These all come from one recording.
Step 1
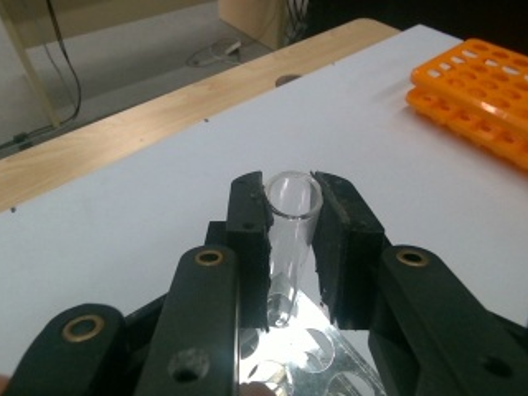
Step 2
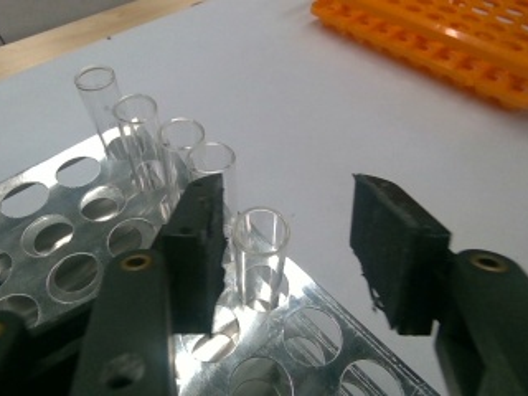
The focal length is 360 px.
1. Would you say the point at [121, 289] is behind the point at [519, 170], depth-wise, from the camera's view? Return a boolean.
False
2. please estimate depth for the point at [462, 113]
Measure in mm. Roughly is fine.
313 mm.
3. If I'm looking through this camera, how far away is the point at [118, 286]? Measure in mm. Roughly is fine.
65 mm.
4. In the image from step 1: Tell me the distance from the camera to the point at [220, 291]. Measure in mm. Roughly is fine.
65 mm.
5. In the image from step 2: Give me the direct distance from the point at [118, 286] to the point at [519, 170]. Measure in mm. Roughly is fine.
302 mm.
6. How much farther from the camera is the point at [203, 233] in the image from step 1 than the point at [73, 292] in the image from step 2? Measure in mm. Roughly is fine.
165 mm.
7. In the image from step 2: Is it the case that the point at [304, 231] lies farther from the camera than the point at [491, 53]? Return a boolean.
False
